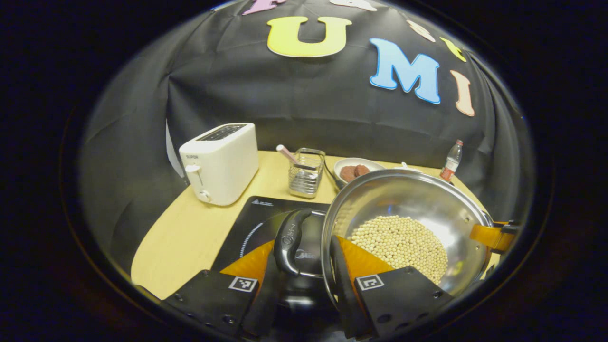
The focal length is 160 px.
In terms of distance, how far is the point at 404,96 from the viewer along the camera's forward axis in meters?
0.440

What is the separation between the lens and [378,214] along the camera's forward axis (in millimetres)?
217

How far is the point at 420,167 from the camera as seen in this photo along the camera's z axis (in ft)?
1.955

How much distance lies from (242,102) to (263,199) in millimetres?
453

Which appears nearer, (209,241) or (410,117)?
(209,241)

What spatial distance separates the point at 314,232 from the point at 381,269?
0.169m

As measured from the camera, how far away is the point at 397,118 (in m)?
0.496

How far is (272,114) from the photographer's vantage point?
1.753 feet

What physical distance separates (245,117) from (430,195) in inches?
25.44

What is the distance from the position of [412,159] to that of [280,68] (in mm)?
717

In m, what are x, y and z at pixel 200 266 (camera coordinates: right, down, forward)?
(-0.194, 0.197, 0.182)

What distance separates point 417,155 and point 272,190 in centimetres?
65.9

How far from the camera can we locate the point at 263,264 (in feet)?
0.285

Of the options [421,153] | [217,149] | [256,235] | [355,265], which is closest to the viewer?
[355,265]

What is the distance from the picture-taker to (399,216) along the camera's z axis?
0.214m

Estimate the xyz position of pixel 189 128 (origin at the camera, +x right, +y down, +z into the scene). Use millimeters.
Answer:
(-550, -249, 541)

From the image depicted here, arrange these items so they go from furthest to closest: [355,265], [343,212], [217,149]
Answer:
[217,149] > [343,212] > [355,265]

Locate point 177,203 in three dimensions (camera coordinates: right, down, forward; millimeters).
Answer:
(-357, 94, 309)

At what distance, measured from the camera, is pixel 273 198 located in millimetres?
315

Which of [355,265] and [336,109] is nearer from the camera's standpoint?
[355,265]

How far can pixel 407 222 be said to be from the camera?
0.659ft

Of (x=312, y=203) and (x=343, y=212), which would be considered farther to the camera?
(x=312, y=203)

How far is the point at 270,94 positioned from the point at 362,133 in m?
0.392
